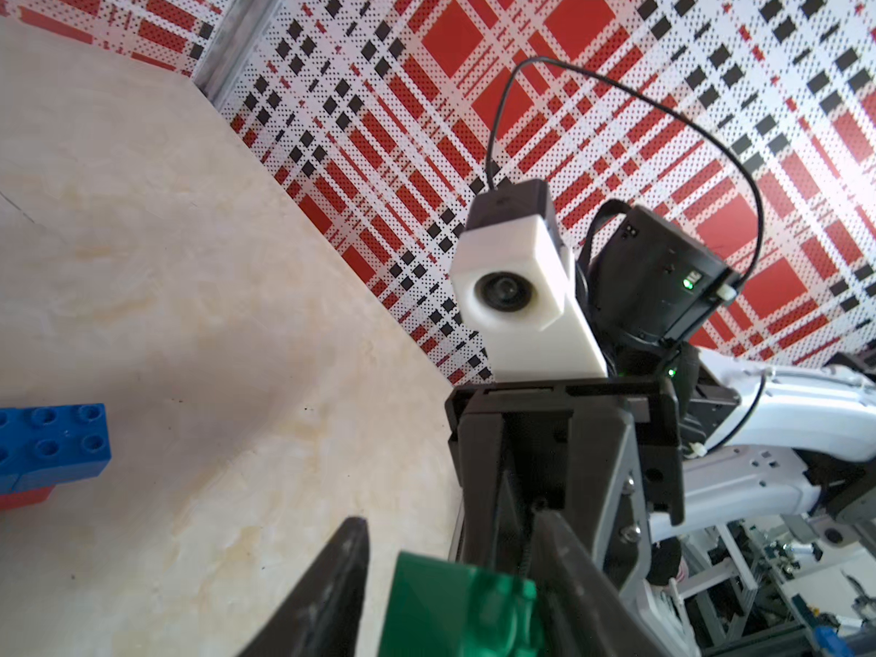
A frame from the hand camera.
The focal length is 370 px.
**Question:** Does the blue brick seen at (x=36, y=445) lie closer than 10cm to the tips of the claw?
[a] No [b] Yes
**Answer:** [a] No

